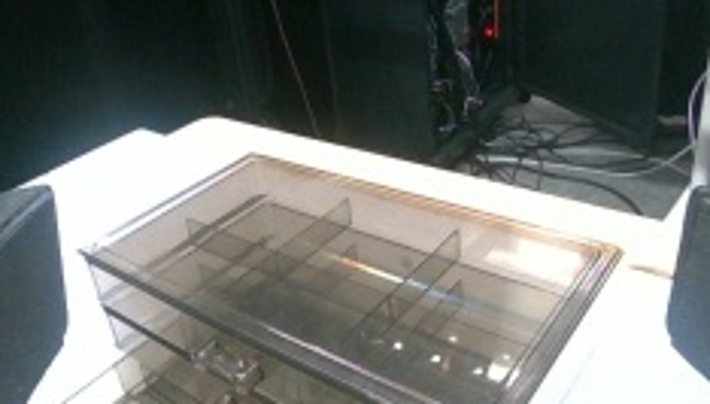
[request] Depth order question: does point 402,101 come after point 311,238 going away from the camera?
[reply] Yes
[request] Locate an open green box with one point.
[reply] Not visible
[request] Locate any box with one point.
[reply] 347,305
